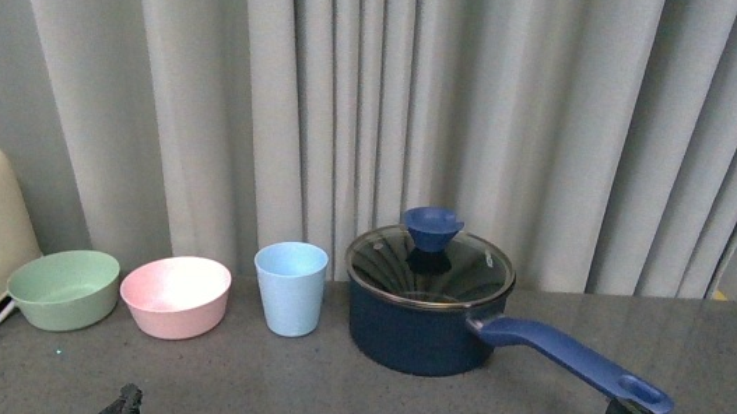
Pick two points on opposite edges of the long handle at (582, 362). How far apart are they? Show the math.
Physical size ≈ 16.2 cm
Endpoints: (484, 320), (673, 401)
Size in the image = √((673 − 484)² + (401 − 320)²) = 206 px
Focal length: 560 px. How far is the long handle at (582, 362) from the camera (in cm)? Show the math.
Depth = focal length × physical size ÷ size in the image = 560 × 16.2 ÷ 206 = 44.0 cm
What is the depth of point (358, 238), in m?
0.604
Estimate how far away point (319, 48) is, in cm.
55.0
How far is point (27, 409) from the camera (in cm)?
50.0
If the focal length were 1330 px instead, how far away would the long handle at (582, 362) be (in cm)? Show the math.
Depth = focal length × physical size ÷ size in the image = 1330 × 16.2 ÷ 206 = 104.6 cm
